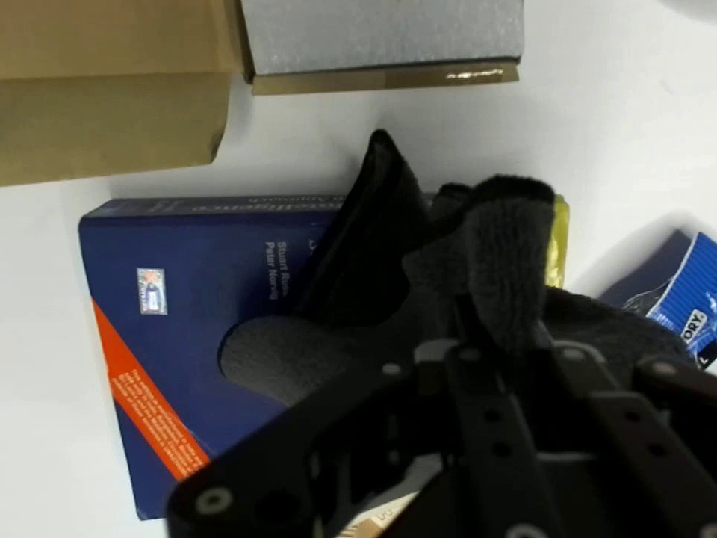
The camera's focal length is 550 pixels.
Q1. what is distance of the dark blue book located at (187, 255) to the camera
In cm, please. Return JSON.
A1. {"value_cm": 27.8}

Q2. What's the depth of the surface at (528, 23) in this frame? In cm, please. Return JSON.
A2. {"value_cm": 27.3}

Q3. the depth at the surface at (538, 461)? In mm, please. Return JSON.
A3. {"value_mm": 85}

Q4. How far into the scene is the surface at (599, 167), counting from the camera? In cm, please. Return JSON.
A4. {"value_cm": 29.8}

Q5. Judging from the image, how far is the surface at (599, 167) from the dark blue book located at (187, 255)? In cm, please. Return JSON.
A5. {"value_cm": 22.5}

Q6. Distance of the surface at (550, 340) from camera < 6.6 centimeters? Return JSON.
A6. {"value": false}

